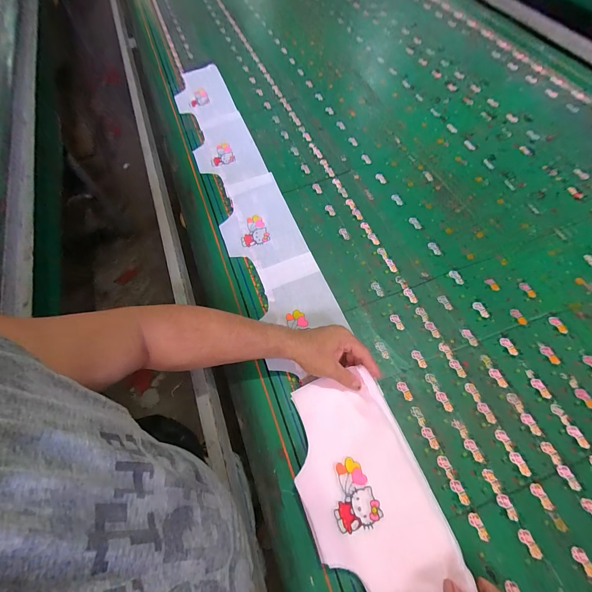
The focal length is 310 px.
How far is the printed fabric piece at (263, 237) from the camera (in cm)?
70.4
